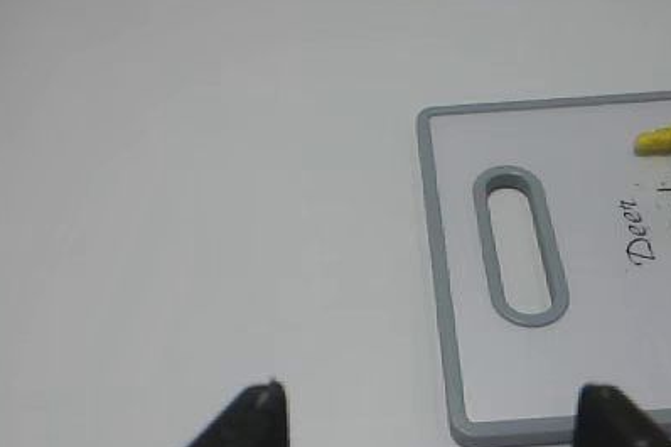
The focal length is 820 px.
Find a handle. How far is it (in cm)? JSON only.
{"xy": [494, 179], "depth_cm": 47.2}
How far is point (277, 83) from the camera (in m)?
0.548
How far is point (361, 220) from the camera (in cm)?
46.3
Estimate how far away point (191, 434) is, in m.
0.379
